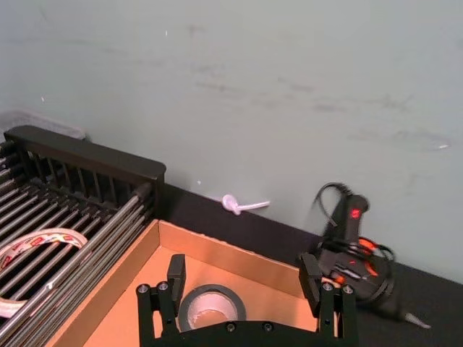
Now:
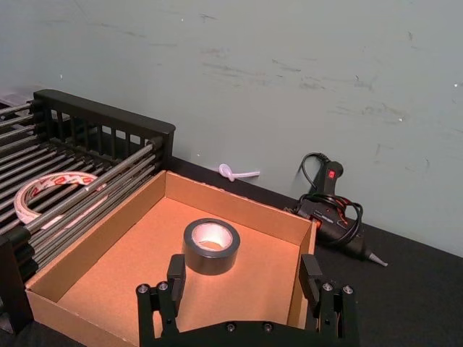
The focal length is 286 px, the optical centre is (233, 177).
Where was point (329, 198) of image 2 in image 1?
[353, 247]
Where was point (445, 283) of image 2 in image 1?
out of view
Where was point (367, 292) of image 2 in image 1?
out of view
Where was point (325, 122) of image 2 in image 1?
[345, 150]
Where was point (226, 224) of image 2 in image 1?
[228, 291]
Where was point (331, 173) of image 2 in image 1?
[355, 212]
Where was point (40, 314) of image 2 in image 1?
out of view
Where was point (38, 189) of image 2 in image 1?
[11, 256]
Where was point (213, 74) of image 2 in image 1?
[208, 96]
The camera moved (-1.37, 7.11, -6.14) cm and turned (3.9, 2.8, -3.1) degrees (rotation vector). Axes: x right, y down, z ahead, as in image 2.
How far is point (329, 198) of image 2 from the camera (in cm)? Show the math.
Same point in image 1: (353, 247)
Lens distortion: small
With the camera's turn undone = (353, 247) rotated by (-3.9, -2.8, 3.1) degrees = (335, 273)
Shift in y = 273 - 198 = 75 px
Pixels from centre = 273 - 177 = 96 px
Depth = (focal length * move down - pixels from centre * move ahead) / shift = (286 * 7.11 - 96 * (-6.14)) / 75 = (2033.46 - (-589.44)) / 75 = 2622.9 / 75 = 35.0 cm
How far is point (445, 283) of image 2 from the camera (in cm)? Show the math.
Same point in image 1: out of view, so can't triangulate
Estimated depth ≈ 33.5 cm
